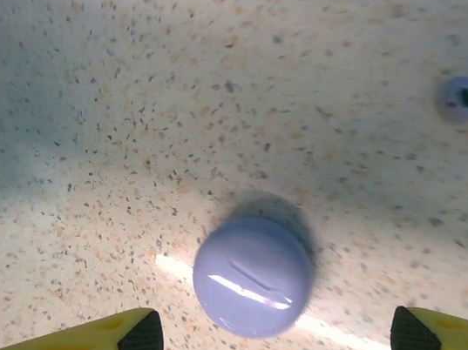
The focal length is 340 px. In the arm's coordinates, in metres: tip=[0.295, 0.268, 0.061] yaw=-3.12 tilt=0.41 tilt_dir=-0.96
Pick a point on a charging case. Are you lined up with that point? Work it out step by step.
Charging case: pixel (254, 276)
Where the gripper would land: (297, 281)
Offset right in the picture ≈ -0.016 m
Offset up in the picture ≈ 0.001 m
Picture right, in the arm's axes = (cos(yaw), sin(yaw)) = (cos(-3.12), sin(-3.12)) = (-1.000, -0.022)
Picture up, in the arm's axes = (-sin(yaw), cos(yaw)) = (0.022, -1.000)
Move = offset right × picture right + offset up × picture up = -0.016 × (-1.000, -0.022) + 0.001 × (0.022, -1.000) = (0.016, -0.001) m
Goal = tip + move = (0.295, 0.268) + (0.016, -0.001) = (0.311, 0.267) m
Length of the move = √(0.016² + (-0.001)²) = 0.016 m
Lined up (within 0.02 m)? 0.016 < 0.02, so yes
